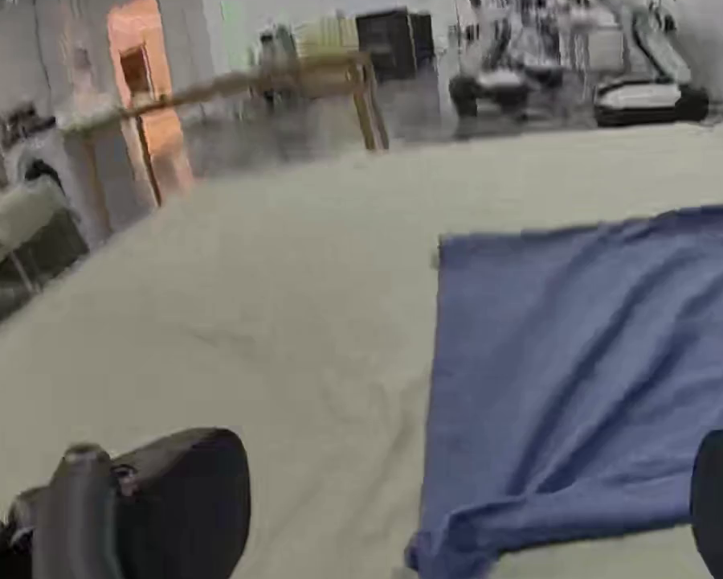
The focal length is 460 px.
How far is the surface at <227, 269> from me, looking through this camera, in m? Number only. 0.733
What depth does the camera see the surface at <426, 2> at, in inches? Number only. 277.9
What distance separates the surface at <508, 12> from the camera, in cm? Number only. 320.3
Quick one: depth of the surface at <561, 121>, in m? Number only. 2.996
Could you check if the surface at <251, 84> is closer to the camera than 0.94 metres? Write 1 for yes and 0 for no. 0
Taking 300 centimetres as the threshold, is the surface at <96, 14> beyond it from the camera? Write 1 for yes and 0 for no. 1
